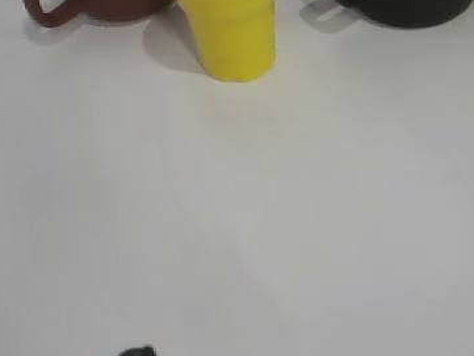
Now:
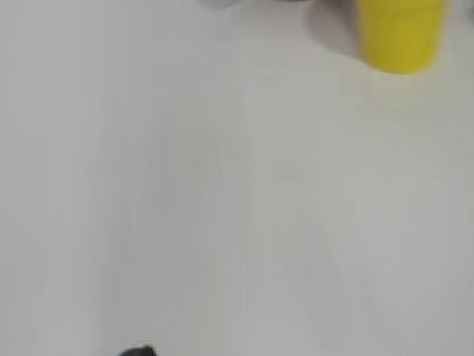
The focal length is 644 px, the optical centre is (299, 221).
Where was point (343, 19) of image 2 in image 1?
[179, 36]
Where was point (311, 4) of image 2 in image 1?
[145, 26]
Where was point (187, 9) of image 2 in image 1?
[14, 49]
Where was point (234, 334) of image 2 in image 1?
out of view
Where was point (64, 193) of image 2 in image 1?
out of view
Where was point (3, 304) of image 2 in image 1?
out of view
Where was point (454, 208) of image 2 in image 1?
[320, 203]
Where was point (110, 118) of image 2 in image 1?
out of view
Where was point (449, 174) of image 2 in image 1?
[309, 171]
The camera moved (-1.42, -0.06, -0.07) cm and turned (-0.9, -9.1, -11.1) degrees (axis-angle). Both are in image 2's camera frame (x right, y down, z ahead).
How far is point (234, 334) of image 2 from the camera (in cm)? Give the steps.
In image 1: out of view, so can't triangulate
Estimated depth ≈ 30.6 cm
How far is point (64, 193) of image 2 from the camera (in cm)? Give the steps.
In image 1: out of view, so can't triangulate
Estimated depth ≈ 36.6 cm
